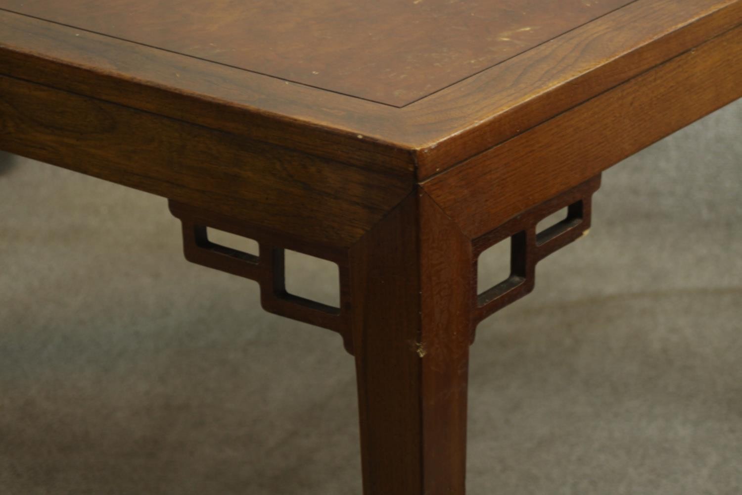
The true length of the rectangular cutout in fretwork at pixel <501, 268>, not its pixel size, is 5 cm.
